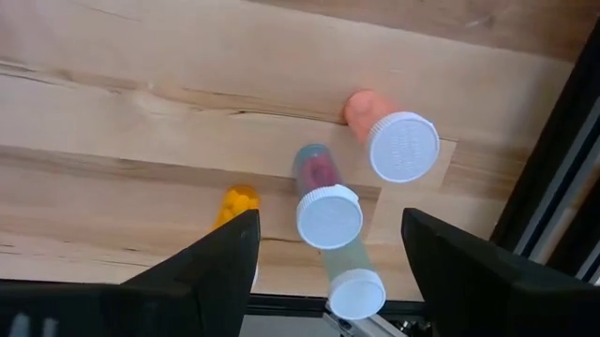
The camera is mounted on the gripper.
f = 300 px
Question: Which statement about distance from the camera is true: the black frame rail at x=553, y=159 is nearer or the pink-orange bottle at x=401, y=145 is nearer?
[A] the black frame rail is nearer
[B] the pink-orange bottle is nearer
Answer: B

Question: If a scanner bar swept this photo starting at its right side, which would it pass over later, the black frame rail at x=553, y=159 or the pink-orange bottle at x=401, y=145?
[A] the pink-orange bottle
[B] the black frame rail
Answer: A

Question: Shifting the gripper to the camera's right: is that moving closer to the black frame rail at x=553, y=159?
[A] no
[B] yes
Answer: B

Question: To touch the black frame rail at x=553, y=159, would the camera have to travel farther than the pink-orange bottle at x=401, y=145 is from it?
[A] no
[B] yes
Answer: B

